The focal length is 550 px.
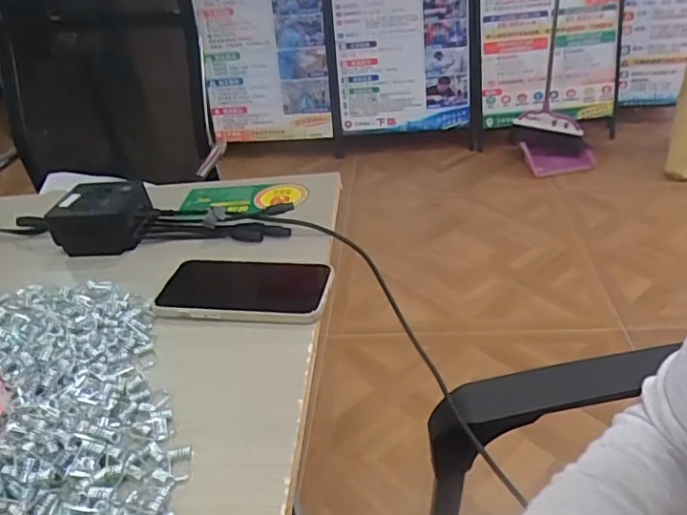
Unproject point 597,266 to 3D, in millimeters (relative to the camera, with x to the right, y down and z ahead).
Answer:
(753, 27, 1604)

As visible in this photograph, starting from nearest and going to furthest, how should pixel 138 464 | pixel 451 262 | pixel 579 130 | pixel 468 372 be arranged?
pixel 138 464 → pixel 468 372 → pixel 451 262 → pixel 579 130

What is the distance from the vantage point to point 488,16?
7.237 ft

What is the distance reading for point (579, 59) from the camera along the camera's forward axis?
2124 millimetres

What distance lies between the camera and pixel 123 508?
31.3 centimetres

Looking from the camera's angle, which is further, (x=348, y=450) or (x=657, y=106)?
(x=657, y=106)

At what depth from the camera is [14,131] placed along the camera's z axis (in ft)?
4.157

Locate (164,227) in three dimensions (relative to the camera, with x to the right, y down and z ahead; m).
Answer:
(-0.185, -0.031, 0.576)

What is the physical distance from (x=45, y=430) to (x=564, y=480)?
312 millimetres

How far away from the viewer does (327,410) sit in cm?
127.1

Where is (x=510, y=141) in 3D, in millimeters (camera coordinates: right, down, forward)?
(683, -475, 2231)

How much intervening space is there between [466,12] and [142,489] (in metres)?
2.333

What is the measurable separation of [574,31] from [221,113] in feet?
5.035

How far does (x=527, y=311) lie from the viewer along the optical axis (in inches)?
57.43

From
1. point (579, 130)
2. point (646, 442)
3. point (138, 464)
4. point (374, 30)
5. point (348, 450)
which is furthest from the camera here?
point (374, 30)

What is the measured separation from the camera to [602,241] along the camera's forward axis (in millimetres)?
1698

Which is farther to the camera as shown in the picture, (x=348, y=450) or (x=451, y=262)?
(x=451, y=262)

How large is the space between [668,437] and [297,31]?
8.675 ft

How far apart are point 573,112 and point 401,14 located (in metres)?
0.800

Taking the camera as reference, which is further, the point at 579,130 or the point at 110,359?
the point at 579,130

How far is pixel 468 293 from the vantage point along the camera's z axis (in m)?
1.539

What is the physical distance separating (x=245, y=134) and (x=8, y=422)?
2384mm

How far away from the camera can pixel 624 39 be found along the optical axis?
2122mm
